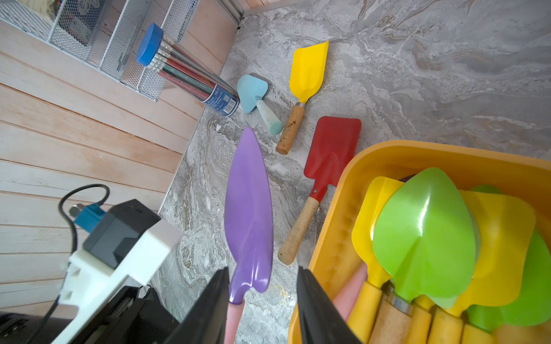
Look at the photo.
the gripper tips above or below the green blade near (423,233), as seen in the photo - Below
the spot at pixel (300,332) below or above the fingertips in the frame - Below
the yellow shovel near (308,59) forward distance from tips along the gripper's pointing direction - 32 centimeters
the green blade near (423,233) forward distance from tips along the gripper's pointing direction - 6 centimeters
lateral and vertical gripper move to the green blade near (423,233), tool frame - Right by 14 centimeters, then down by 3 centimeters
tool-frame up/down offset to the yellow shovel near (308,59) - Up by 10 centimeters
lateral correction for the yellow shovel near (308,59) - Right
